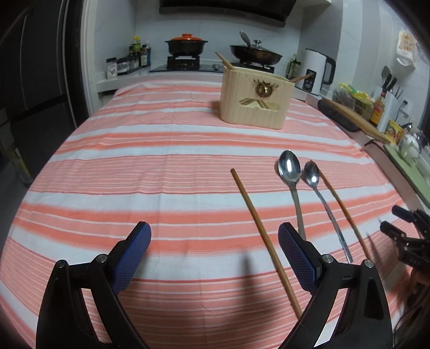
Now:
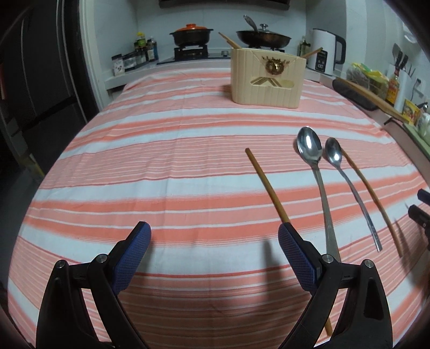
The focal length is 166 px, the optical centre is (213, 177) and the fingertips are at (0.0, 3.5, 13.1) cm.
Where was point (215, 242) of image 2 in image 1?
[204, 252]
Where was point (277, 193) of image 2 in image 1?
[257, 211]
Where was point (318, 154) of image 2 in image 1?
[297, 176]
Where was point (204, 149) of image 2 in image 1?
[193, 167]
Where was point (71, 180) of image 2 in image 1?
[64, 186]
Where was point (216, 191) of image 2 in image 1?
[204, 208]
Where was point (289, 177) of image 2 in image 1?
[269, 197]
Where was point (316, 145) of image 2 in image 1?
[295, 169]
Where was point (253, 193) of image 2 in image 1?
[236, 210]
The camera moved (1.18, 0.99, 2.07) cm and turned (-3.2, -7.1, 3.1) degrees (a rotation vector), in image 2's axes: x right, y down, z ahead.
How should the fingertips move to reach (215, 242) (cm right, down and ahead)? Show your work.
Match in image 1: (204, 252)
Lens distortion: small
With the camera's turn undone = (204, 252) rotated by (3.2, 7.1, -3.1) degrees = (228, 241)
Shift in x = 228 - 215 = 13 px
Pixels from centre = 228 - 213 = 15 px
Depth = (focal length * move right - pixels from centre * move ahead) / shift = (166 * 1.18 - 15 * 2.07) / 13 = (195.88 - 31.05) / 13 = 164.83 / 13 = 12.7 cm
Right of the camera: about 0.1 cm
Down from the camera: about 5.2 cm
From the fingertips = (right, down, depth) - fingertips = (0.1, 5.2, 12.7) - (0.0, 3.5, 13.1) = (0.1, 1.7, -0.4) cm
Between the fingers? maybe
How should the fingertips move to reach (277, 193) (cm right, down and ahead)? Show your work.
Match in image 1: (257, 211)
Lens distortion: small
With the camera's turn undone = (257, 211) rotated by (3.2, 7.1, -3.1) degrees = (281, 200)
Shift in y = 200 - 193 = 7 px, too small to triangulate
Estimated depth: about 16.6 cm
Right of the camera: about 6.7 cm
Down from the camera: about 1.6 cm
From the fingertips = (right, down, depth) - fingertips = (6.7, 1.6, 16.6) - (0.0, 3.5, 13.1) = (6.7, -1.9, 3.5) cm
Between the fingers? no
